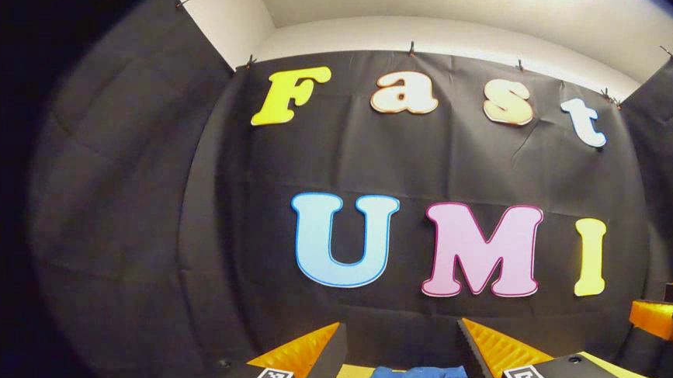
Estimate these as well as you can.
Q: Tell me the distance from the camera to the spot at (305,317). Answer in millimeters. Leave out the unit.
A: 451
Q: What distance separates the spot at (419,29) from the spot at (305,317)? Answer in millimeters. Leave out the unit.
A: 945
Q: Please report how much more distance separates the camera from the spot at (236,189) than from the spot at (273,330). Answer in millimeters. Leave out the unit.
A: 111
